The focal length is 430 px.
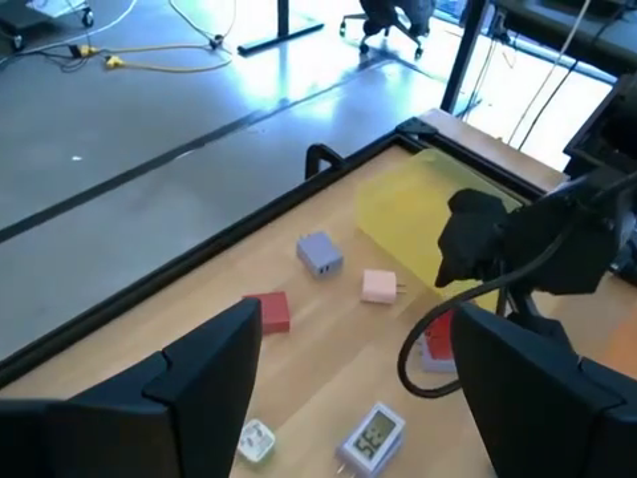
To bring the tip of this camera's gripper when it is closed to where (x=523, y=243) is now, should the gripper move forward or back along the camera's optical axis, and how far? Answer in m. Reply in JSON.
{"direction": "forward", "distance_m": 0.178}

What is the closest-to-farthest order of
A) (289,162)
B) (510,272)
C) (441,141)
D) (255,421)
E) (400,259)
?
(510,272)
(255,421)
(400,259)
(441,141)
(289,162)

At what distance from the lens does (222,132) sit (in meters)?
2.250

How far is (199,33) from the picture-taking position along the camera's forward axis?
9.780 feet

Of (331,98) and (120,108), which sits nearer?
(120,108)

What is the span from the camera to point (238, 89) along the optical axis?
2541 mm

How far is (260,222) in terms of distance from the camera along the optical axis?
65.2cm

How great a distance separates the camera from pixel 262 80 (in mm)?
2634

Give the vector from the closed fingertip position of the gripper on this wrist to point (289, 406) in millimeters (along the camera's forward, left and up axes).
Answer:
(367, 41, -167)

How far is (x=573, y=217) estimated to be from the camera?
26.1 centimetres

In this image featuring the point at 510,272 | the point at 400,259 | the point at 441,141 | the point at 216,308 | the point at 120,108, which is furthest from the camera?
the point at 120,108

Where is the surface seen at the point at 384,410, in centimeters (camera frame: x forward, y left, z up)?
(44.1, -6.8, -17.7)

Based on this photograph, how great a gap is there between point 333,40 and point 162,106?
139.6 cm

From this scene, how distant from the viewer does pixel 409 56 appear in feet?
9.860

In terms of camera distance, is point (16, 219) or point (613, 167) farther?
point (16, 219)

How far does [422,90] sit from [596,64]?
6.253 ft

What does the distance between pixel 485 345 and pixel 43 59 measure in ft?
10.711

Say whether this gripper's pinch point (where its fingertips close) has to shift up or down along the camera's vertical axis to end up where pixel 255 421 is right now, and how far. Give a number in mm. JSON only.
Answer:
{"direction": "down", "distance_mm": 162}

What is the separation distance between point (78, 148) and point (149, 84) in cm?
65.6

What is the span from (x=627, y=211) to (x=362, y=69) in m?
2.787

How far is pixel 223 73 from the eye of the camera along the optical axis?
2.657 m

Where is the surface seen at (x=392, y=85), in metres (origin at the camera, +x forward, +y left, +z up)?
(2.718, -0.463, 0.968)

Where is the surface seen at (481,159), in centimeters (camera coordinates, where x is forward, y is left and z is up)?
(78.6, -29.6, 14.4)

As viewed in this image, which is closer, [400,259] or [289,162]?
[400,259]

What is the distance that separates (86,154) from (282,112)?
102.7 cm

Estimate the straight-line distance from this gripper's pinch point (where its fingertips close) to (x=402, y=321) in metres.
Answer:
0.473

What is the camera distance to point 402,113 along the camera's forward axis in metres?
2.515
